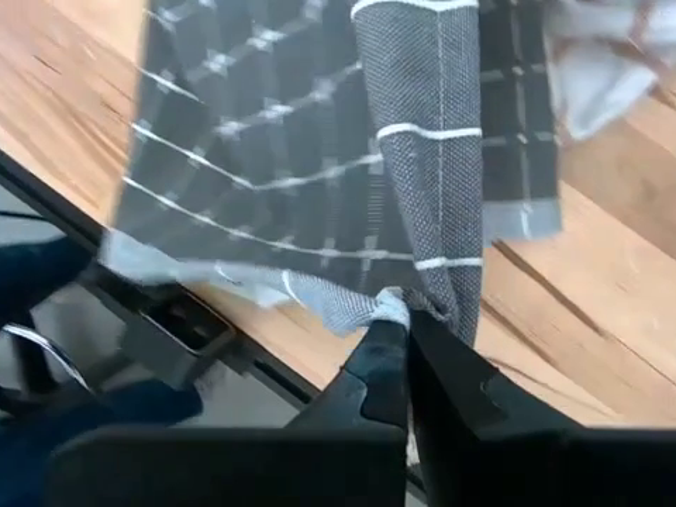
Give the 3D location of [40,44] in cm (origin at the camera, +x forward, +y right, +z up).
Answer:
(28.8, -18.3, 12.9)

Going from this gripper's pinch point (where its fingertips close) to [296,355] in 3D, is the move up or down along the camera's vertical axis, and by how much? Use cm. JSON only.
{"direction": "down", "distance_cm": 4.4}

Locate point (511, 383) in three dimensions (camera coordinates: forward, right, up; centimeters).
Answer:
(6.7, 2.6, -2.0)

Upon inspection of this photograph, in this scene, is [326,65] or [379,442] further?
[326,65]

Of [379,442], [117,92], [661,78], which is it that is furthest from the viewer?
[117,92]

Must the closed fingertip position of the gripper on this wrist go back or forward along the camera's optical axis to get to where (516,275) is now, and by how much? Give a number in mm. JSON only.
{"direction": "forward", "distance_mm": 143}

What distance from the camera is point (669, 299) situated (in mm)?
237

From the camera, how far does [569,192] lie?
0.241 metres

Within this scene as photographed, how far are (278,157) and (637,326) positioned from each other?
22.2 centimetres

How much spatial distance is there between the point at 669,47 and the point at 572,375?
0.599ft

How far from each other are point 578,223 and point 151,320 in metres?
0.234

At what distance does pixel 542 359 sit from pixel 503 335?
0.026 m

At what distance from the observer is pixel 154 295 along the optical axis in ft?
0.854

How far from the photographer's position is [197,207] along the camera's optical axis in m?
0.269

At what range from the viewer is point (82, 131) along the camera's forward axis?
29.0cm

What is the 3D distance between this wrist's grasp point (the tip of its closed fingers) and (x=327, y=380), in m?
0.184

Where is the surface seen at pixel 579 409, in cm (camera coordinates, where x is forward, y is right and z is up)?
(25.3, 14.0, -9.0)

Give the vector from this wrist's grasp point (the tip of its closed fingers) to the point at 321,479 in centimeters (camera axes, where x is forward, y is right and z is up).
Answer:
(-7.4, -1.8, 0.1)

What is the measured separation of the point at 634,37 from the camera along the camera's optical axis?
221mm

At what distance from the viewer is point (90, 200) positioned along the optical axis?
0.967 feet

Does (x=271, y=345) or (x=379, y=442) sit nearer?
(x=379, y=442)

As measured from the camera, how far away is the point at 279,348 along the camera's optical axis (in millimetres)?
284

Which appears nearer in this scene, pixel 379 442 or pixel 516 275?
pixel 379 442

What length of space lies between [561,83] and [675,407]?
192 millimetres

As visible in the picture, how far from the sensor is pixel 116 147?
28.7 centimetres

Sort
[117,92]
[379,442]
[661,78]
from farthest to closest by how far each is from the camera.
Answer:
[117,92] → [661,78] → [379,442]

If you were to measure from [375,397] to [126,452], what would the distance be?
0.037 m
